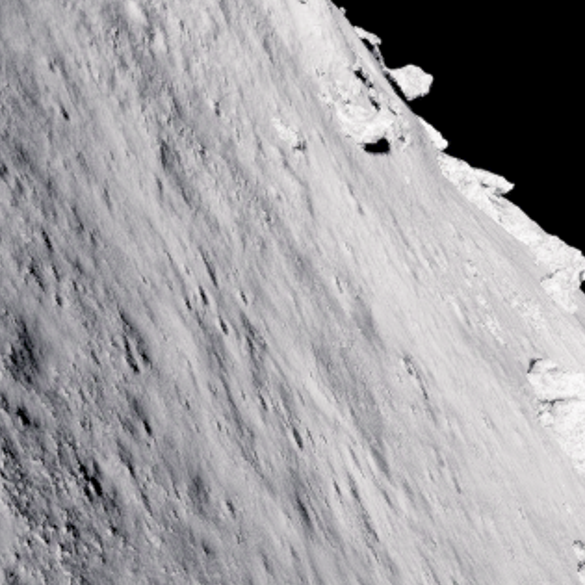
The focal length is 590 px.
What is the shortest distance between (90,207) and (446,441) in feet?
56.9

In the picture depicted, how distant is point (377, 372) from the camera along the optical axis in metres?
23.1

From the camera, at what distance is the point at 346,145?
37.1 metres

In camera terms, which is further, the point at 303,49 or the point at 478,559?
the point at 303,49

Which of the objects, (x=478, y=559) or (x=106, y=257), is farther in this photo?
(x=478, y=559)

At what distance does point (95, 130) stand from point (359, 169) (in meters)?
23.2

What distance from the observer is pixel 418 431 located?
22933mm

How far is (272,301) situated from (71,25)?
10077 mm

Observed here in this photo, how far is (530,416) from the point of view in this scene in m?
33.3

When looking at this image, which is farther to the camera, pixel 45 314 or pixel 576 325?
pixel 576 325

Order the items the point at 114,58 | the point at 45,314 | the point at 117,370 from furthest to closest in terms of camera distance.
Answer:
the point at 114,58
the point at 117,370
the point at 45,314

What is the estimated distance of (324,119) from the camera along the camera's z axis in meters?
36.0

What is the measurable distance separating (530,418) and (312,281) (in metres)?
17.1

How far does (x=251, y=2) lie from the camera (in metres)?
34.6

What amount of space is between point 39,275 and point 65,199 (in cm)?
285

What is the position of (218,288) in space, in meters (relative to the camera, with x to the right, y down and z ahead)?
(-2.18, -0.06, 16.83)

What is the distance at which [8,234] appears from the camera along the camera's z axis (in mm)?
10015

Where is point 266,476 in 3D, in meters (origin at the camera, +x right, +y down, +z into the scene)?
(-0.64, 4.29, 13.46)

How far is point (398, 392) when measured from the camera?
23.5 meters

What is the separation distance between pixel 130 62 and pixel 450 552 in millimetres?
19174

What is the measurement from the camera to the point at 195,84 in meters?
23.7

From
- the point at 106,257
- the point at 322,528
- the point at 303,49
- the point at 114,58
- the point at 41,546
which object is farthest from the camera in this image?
the point at 303,49

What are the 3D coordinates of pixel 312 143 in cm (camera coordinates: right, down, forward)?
(83, -756, 3225)
